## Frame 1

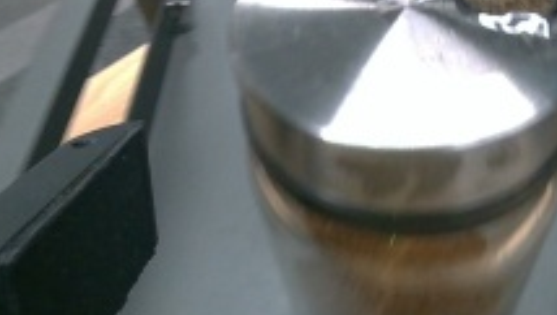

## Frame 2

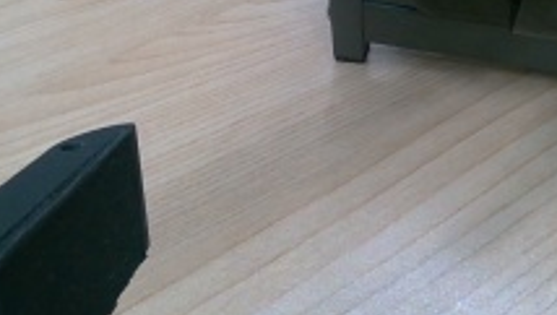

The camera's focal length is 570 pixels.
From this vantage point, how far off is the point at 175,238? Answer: 177 mm.
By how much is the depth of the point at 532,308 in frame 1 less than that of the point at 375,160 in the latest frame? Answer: 30 mm.
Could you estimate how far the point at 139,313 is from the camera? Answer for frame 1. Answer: 169 mm.
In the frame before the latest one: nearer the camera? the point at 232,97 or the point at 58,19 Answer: The point at 58,19.
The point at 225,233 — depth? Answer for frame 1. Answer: 180 mm.
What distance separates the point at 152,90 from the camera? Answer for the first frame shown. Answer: 212 mm.
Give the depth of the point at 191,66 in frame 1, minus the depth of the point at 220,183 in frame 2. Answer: 40 mm.
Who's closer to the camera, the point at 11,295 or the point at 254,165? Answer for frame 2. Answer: The point at 11,295.
